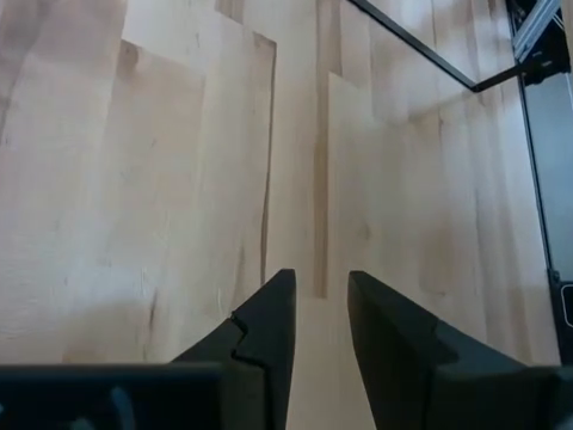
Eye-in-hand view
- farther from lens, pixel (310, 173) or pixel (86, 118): pixel (310, 173)
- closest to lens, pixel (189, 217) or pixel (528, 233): pixel (189, 217)
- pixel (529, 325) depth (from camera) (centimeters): 36.8
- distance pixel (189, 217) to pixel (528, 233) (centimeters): 38.0
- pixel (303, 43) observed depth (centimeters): 26.1
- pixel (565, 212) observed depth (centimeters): 47.7
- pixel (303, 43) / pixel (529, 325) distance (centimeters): 33.3
